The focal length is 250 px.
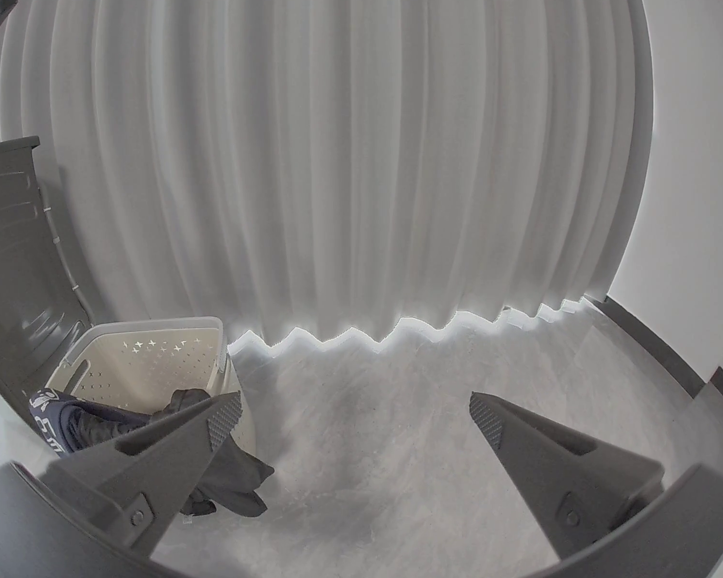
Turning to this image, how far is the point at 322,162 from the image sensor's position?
0.586 meters

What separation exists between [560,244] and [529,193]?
28.1cm

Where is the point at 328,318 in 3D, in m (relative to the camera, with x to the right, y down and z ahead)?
(-0.111, 0.101, 0.851)

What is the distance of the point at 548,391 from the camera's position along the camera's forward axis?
70.3 cm

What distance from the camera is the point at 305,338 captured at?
94.2cm

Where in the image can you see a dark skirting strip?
[654, 348]

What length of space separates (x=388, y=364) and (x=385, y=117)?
74.7 centimetres

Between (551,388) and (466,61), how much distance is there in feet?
3.413

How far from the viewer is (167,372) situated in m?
0.511

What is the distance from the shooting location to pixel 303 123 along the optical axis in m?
0.545

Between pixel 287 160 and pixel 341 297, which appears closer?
pixel 287 160

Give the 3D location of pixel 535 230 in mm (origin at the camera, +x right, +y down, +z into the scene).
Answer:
(644, -206, 807)

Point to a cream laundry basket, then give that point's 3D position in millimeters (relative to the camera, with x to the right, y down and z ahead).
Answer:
(146, 351), at (-502, 159, 468)

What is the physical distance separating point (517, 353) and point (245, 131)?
3.730 ft

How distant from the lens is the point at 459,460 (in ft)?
1.813

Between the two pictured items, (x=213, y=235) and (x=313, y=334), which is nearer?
(x=213, y=235)

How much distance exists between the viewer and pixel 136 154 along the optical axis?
0.504 metres

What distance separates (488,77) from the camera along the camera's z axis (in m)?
0.494

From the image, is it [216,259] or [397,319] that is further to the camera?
[397,319]

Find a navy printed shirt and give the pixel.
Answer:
(50, 405)
